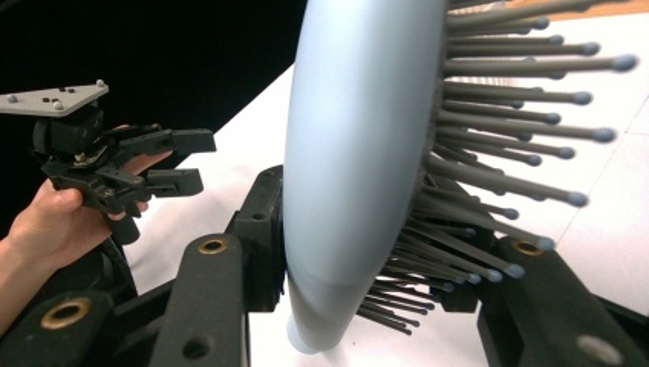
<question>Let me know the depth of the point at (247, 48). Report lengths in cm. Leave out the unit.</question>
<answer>117.2</answer>
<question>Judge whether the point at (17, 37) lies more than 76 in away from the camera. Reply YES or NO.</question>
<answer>NO</answer>
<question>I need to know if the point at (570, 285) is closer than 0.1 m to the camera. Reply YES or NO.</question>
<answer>YES</answer>
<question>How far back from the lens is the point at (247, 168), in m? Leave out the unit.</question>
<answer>0.438</answer>
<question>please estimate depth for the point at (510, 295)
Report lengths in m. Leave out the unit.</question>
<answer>0.063</answer>
